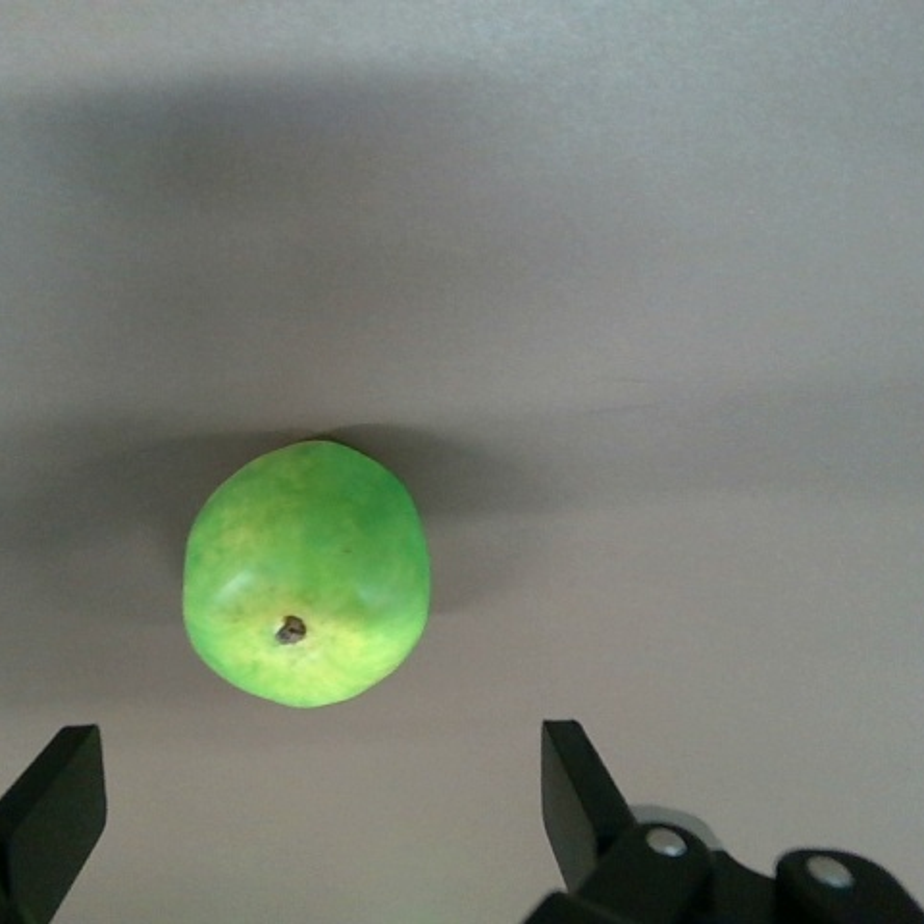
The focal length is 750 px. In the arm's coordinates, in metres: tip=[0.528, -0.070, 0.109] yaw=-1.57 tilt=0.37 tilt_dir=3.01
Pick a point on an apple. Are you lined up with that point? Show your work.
Apple: pixel (307, 574)
Going straight down, the gripper lands at: (340, 595)
Offset right in the picture ≈ -0.010 m
Offset up in the picture ≈ 0.006 m
Picture right, in the arm's axes = (cos(yaw), sin(yaw)) = (cos(-1.57), sin(-1.57)) = (0.001, -1.000)
Picture up, in the arm's axes = (-sin(yaw), cos(yaw)) = (1.000, 0.001)
Move = offset right × picture right + offset up × picture up = -0.010 × (0.001, -1.000) + 0.006 × (1.000, 0.001) = (0.006, 0.010) m
New position = tip + move = (0.528, -0.070) + (0.006, 0.010) = (0.534, -0.060) m
Distance to move = √(0.006² + 0.010²) = 0.012 m
Lined up (within 0.02 m)? 0.012 < 0.02, so yes
